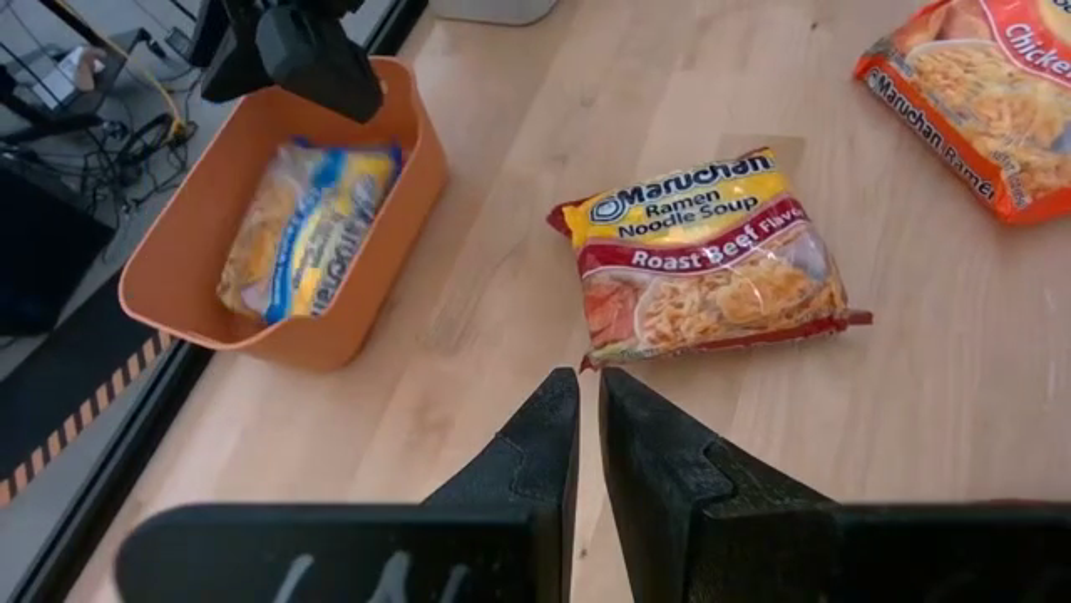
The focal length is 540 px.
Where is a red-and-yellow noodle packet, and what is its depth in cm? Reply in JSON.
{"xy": [705, 262], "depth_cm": 25.8}
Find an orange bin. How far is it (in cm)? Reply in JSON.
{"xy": [173, 268], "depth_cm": 34.3}
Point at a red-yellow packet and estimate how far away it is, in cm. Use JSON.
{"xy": [968, 69], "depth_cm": 26.7}
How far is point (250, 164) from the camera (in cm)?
37.9
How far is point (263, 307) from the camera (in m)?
0.35
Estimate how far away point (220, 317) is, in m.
0.37
